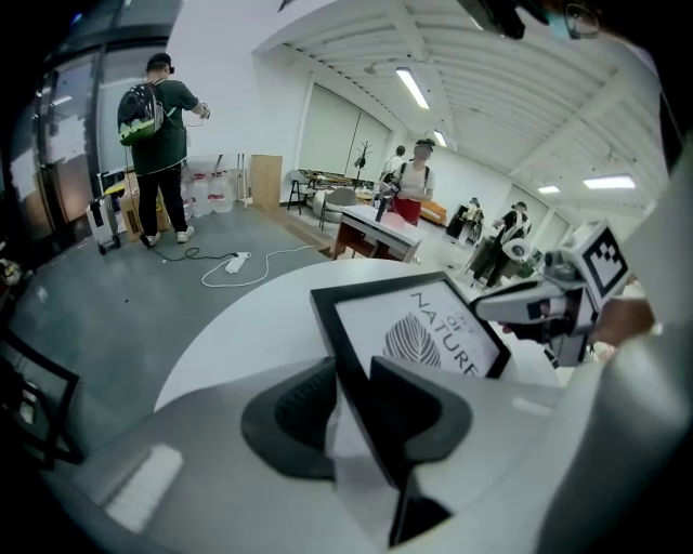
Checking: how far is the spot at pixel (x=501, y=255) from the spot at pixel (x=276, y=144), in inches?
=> Around 167.4 in.
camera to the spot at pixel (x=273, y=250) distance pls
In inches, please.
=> 52.3 in.
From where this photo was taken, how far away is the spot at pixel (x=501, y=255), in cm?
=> About 215.3 cm.
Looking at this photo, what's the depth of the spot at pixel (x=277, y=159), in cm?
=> Roughly 238.3 cm from the viewpoint.
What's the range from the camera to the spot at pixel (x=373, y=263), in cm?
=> Its depth is about 29.5 cm.
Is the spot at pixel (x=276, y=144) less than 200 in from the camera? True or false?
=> true
